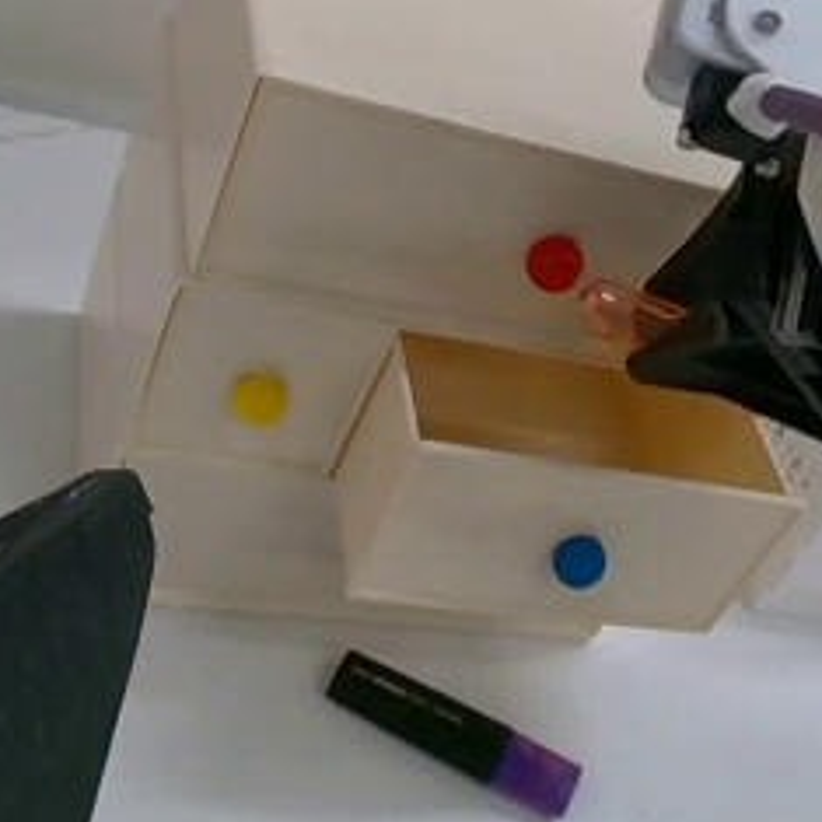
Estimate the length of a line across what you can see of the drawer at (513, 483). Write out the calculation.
Physical size ≈ 16.2 cm
Edges: (341, 459), (791, 523)
Size in the image = √((791 − 341)² + (523 − 459)²) = 455 px
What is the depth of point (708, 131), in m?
0.304
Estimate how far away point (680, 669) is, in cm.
62.7
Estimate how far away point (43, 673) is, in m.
0.119
